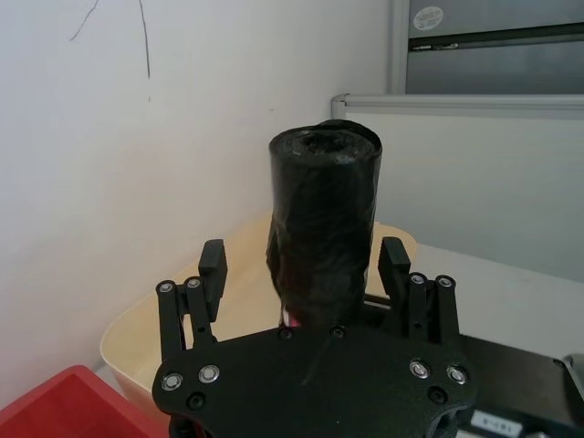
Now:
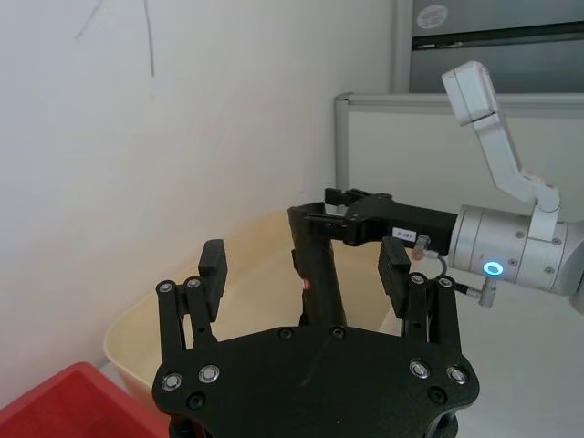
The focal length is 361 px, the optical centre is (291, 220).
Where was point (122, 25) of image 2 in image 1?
[118, 26]
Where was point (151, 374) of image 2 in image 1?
[150, 376]
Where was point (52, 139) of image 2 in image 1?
[48, 141]
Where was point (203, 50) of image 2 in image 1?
[200, 52]
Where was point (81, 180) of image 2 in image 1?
[77, 182]
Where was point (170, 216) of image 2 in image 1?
[166, 218]
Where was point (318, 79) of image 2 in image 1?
[314, 81]
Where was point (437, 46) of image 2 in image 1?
[433, 48]
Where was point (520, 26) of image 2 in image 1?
[516, 27]
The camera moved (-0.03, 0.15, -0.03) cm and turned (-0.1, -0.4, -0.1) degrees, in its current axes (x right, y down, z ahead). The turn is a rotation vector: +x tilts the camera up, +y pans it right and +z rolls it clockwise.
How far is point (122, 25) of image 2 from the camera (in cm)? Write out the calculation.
Match in image 1: (118, 26)
Lens distortion: small
Without the rotation = (118, 26) rotated by (0.1, 0.4, 0.1) degrees = (121, 26)
Disparity in x = 121 - 122 = -1 px, too small to triangulate
Depth by eye ~ 37.8 cm
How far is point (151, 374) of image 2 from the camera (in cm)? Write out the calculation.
Match in image 1: (150, 376)
Lens distortion: small
Without the rotation = (150, 376) rotated by (0.1, 0.4, 0.1) degrees = (153, 375)
Disparity in x = 153 - 151 = 2 px, too small to triangulate
Depth by eye ~ 42.5 cm
